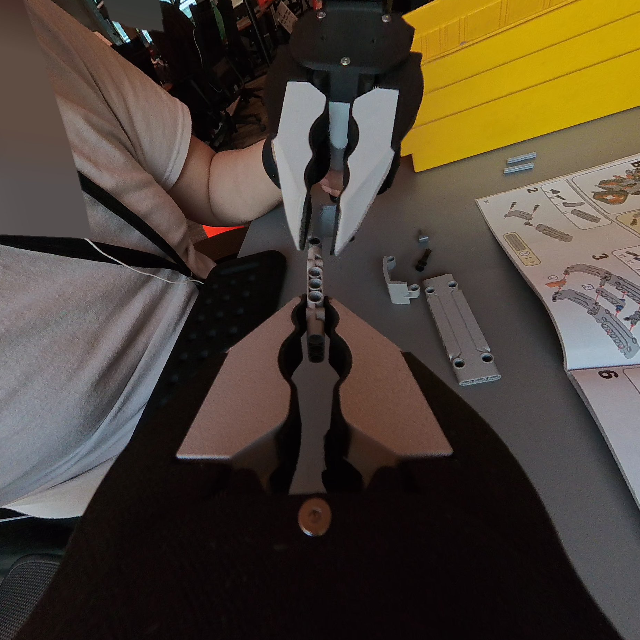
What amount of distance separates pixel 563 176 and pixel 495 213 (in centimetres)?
6.6

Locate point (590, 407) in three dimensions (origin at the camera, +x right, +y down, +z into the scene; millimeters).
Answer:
(137, 45, 141)

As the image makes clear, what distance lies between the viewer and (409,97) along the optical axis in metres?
0.160

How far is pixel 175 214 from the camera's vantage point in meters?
0.322

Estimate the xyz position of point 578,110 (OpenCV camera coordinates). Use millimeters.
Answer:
(244, -197, 267)

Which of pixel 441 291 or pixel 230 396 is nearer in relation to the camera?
pixel 230 396

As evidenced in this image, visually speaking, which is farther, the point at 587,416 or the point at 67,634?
the point at 587,416

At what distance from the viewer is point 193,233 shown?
4.783ft

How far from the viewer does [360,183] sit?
147mm

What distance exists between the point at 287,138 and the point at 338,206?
51 millimetres

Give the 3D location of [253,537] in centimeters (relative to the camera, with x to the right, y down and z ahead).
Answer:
(-1.1, 3.7, 4.7)

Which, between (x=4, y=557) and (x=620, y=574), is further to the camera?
(x=4, y=557)

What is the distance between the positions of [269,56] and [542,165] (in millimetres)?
2568

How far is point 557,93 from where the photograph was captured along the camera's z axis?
25.6cm

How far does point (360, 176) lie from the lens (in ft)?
0.486

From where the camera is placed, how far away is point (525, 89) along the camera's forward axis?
25.5 centimetres

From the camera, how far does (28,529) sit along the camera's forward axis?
1.248 feet

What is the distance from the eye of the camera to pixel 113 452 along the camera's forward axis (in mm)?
261

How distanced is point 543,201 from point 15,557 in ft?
2.467

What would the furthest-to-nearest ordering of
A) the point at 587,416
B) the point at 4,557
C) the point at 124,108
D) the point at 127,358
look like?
the point at 4,557 → the point at 124,108 → the point at 127,358 → the point at 587,416

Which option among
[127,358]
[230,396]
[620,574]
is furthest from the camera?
[127,358]

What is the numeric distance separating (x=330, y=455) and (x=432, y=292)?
0.466ft

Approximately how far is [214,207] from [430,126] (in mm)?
280
